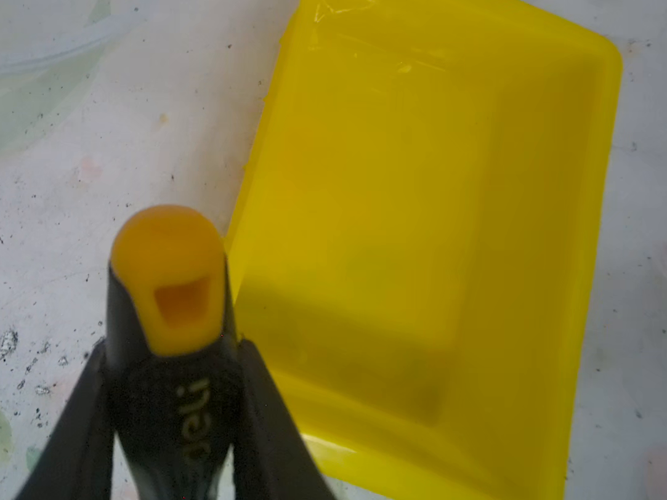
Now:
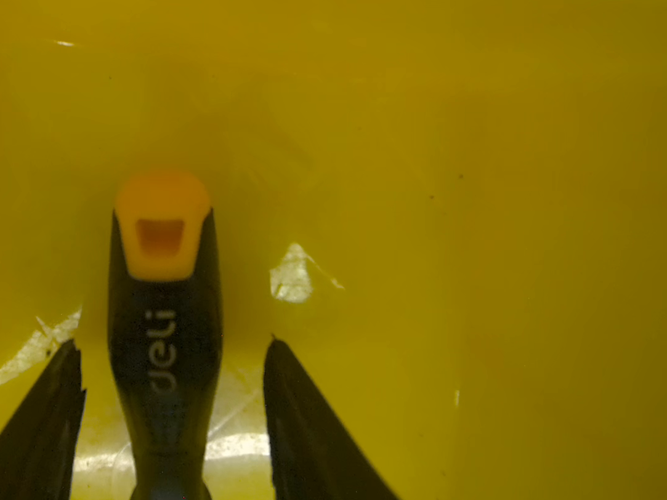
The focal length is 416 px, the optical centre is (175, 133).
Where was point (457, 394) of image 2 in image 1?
[478, 199]
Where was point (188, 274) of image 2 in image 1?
moved
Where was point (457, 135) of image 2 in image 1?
[484, 99]
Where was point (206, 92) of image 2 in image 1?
[396, 63]
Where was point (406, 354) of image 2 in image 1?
[459, 179]
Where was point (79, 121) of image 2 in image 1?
[349, 63]
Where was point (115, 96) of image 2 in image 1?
[364, 57]
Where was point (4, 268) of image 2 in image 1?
[312, 109]
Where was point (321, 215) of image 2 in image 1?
[432, 118]
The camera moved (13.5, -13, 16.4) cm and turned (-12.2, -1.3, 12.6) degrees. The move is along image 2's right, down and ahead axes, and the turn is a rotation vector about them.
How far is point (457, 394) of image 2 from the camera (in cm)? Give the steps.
In image 1: (478, 199)
Lens distortion: small, but non-square pixels can throw off triangulation
Depth by eye ≈ 11.1 cm
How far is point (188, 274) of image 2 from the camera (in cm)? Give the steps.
In image 1: it moved, so can't triangulate
Depth by eye ≈ 8.2 cm
